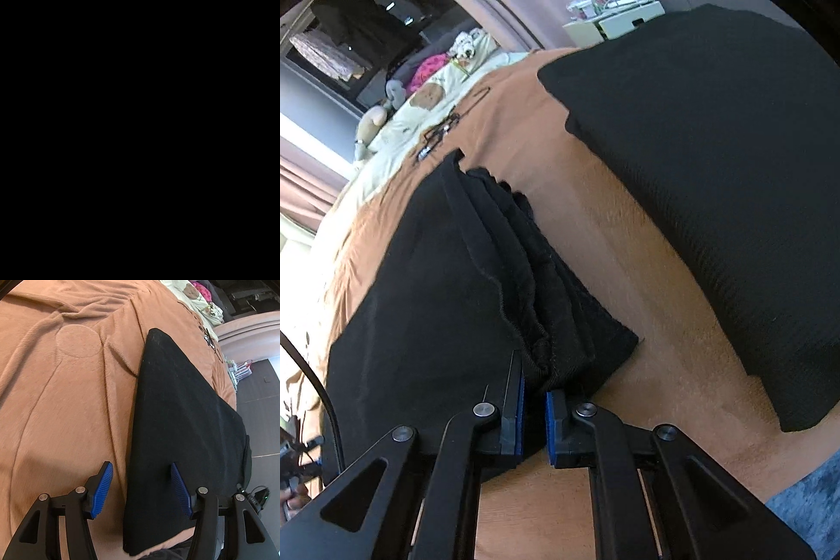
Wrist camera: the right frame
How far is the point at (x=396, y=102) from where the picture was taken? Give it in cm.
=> That's 108.3cm.
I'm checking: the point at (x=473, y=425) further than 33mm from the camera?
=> yes
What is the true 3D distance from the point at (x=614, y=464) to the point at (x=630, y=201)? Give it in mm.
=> 147mm or so.
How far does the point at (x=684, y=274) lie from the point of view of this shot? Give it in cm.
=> It's about 12.8cm away.
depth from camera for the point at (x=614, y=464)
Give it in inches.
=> Maybe 2.1in.
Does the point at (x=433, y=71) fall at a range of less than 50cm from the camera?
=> no
